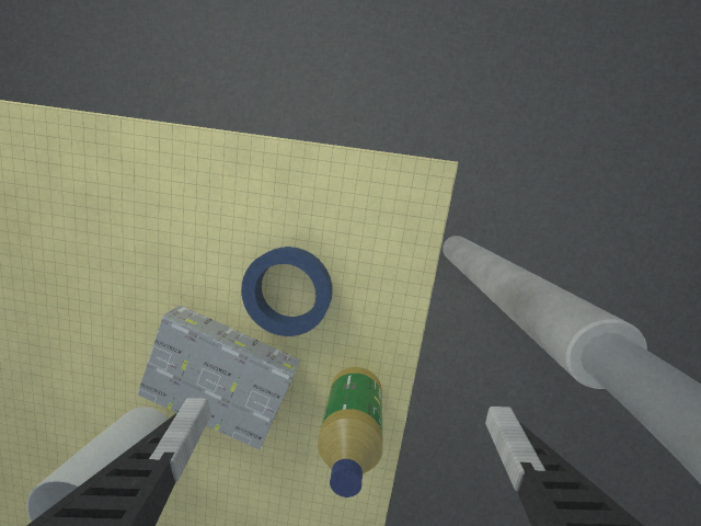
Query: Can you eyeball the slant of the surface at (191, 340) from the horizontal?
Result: 0°
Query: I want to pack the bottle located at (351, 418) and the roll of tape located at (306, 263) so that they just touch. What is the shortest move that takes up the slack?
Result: 7.6 cm
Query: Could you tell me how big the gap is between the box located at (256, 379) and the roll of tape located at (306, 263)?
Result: 3.1 cm
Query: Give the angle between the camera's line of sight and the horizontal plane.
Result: 77°
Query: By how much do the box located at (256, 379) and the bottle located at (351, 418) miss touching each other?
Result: 5.1 cm
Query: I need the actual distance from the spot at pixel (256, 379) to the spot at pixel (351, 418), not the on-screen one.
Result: 14.0 cm
